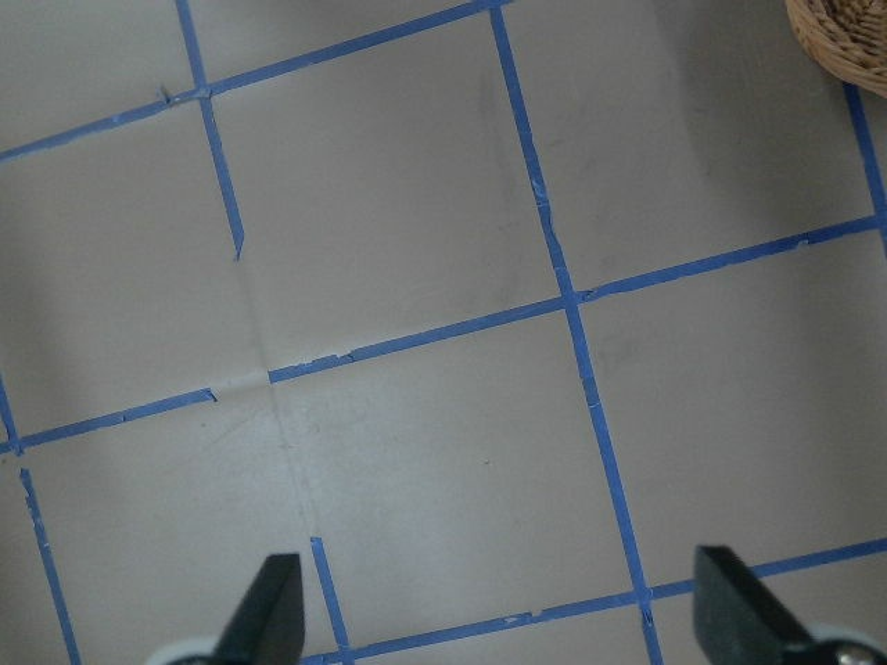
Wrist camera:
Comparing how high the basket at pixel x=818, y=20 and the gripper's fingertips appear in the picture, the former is higher.
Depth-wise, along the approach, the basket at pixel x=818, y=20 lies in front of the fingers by 27 cm.
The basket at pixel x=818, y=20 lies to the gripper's right.
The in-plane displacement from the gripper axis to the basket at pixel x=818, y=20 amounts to 22 cm to the right and 23 cm up.
